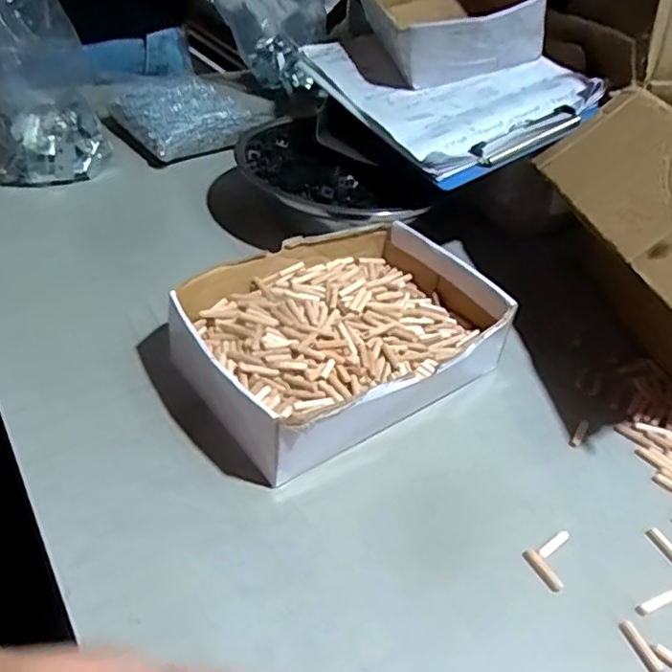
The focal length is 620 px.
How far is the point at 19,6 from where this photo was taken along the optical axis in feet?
2.175

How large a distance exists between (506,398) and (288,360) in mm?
180

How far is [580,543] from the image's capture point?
40.8 centimetres

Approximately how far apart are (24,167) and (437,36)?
455mm

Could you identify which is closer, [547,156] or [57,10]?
[547,156]

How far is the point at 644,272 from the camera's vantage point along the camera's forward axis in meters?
0.457

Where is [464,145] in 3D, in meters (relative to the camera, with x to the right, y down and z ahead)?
(0.121, -0.179, 0.588)

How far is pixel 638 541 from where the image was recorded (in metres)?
0.415

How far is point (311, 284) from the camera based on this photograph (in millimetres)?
541

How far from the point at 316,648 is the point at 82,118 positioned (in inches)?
24.28

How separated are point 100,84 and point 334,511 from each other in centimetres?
74.2

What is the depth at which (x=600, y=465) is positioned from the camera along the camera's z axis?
18.25 inches

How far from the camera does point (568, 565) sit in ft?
1.294

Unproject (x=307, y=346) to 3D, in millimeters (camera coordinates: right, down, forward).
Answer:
(-22, 8, 481)

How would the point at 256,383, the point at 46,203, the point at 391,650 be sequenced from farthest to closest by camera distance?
the point at 46,203, the point at 256,383, the point at 391,650

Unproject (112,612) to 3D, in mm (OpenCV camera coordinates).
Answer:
(-125, 154, 349)

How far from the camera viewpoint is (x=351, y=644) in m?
0.348

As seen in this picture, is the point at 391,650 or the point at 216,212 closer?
the point at 391,650

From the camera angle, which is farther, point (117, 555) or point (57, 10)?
point (57, 10)

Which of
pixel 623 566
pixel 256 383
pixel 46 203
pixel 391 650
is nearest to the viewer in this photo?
pixel 391 650

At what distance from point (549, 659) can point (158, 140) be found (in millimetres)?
661

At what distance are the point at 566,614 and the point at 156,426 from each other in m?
0.296
